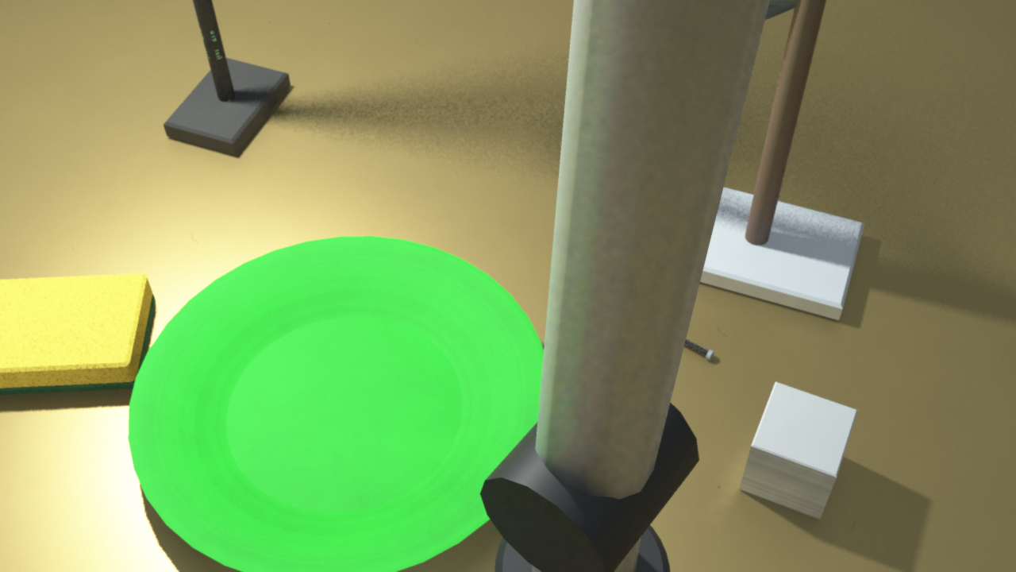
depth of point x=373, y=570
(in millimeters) 589
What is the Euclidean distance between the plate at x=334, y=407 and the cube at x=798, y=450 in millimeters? 265
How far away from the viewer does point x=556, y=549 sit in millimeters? 490
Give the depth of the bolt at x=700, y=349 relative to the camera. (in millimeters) 701
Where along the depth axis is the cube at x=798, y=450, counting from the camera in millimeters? 605
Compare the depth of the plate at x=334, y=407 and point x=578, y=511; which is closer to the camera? point x=578, y=511
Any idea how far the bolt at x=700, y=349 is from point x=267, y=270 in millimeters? 274
